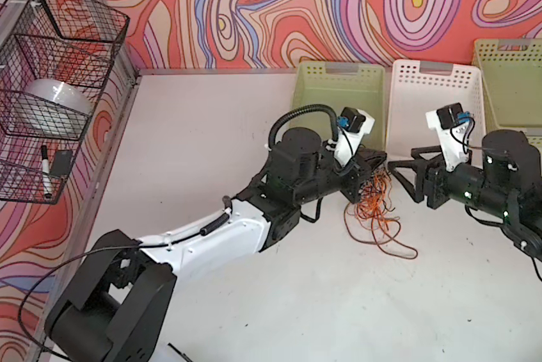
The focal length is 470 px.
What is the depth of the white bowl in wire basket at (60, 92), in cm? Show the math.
True size ≈ 11.5 cm
Edge pixels: (27, 81), (92, 104)
Size in the image = √((92 - 27)² + (104 - 81)²) = 69 px
Distance = focal length · true size / size in the image = 470 · 11.5 / 69 = 78.3 cm
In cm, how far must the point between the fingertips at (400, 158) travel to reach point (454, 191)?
12.0
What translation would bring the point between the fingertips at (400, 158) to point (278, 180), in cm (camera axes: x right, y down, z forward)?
-18.9, 2.2, -10.2
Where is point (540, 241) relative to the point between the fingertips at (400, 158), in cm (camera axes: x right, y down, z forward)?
14.0, 8.2, -20.2
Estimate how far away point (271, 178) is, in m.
0.673
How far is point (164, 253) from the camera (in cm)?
48.4
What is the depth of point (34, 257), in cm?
86.3
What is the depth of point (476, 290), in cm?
87.4
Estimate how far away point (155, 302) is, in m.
0.439
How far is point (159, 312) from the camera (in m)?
0.455
